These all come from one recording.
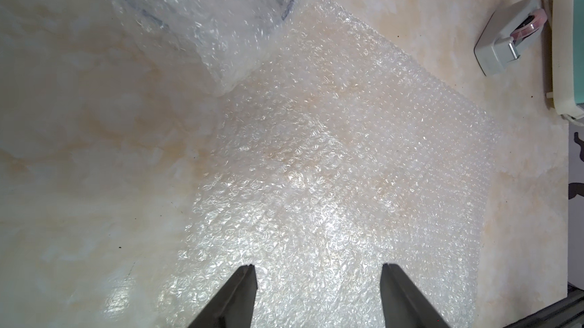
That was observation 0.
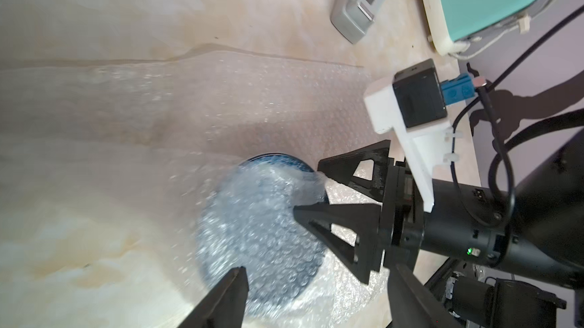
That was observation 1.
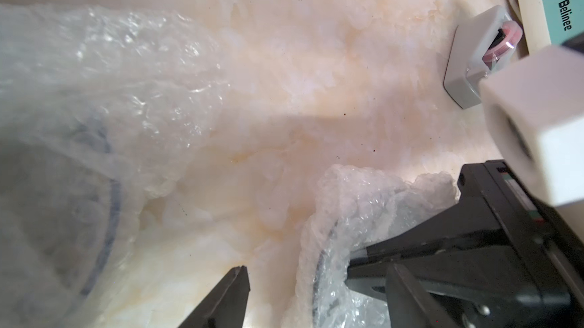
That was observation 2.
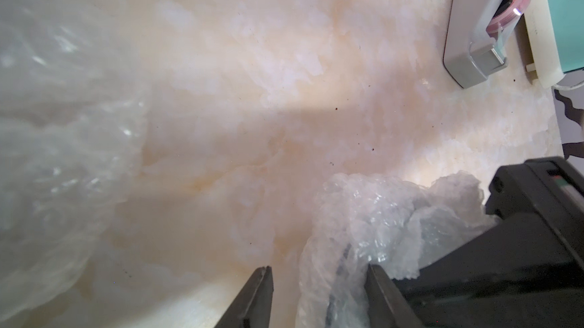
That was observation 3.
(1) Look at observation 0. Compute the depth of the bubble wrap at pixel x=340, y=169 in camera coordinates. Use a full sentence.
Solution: The bubble wrap at pixel x=340, y=169 is at a depth of 231 mm.
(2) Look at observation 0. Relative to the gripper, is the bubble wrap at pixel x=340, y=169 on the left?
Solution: nope
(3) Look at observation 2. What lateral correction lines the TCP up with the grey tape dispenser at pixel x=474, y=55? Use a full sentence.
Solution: Compared with the fingertips, the grey tape dispenser at pixel x=474, y=55 sits off to the side by 188 mm to the right.
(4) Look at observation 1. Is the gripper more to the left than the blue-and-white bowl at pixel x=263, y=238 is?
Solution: nope
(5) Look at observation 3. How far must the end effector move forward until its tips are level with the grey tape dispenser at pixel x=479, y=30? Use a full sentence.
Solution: Moving straight along its axis, the tool tip reaches the level of the grey tape dispenser at pixel x=479, y=30 after 199 mm.
